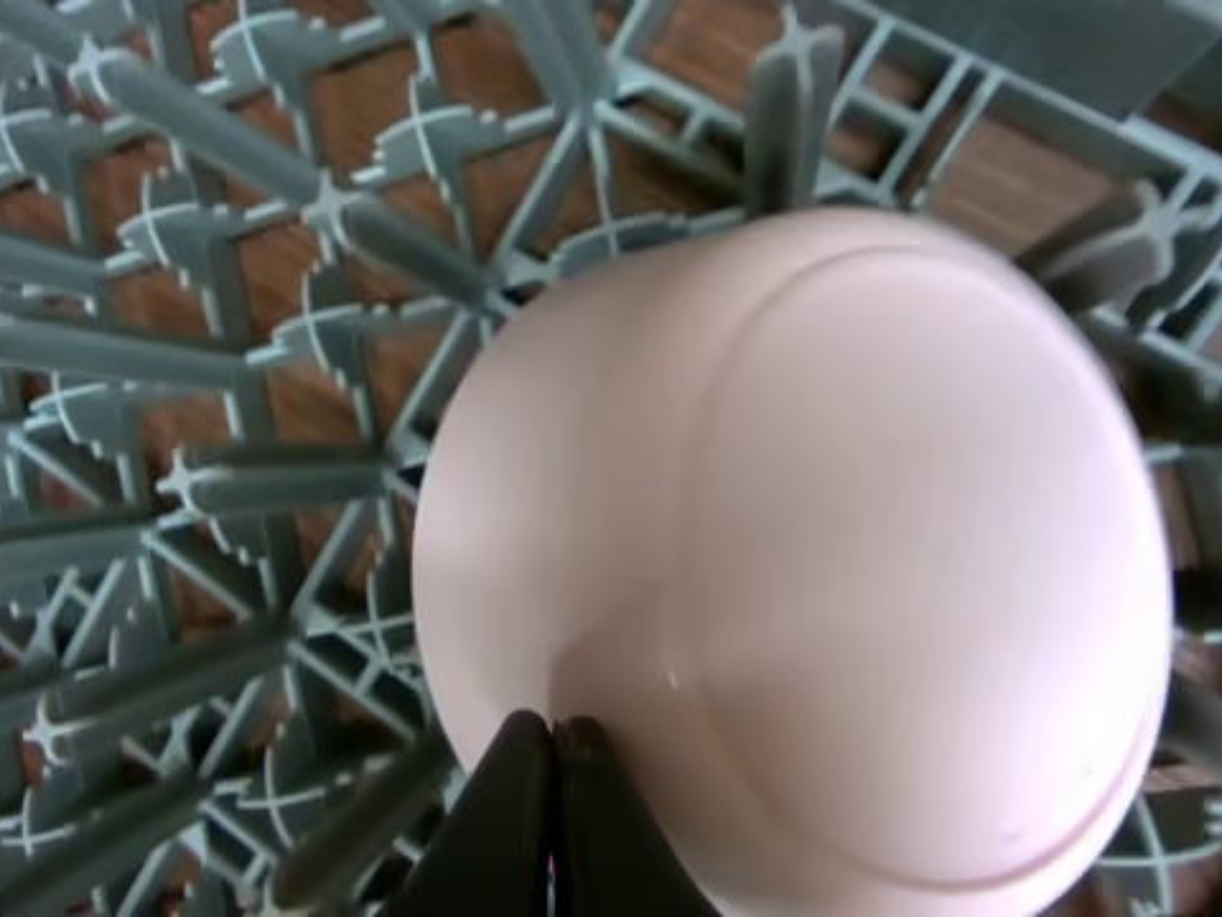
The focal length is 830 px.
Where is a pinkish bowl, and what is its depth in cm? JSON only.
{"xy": [808, 561], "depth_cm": 9.5}
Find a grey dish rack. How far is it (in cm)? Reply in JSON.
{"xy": [42, 459], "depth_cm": 23.1}
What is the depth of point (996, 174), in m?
0.19
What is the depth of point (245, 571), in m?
0.22
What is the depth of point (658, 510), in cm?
9.3
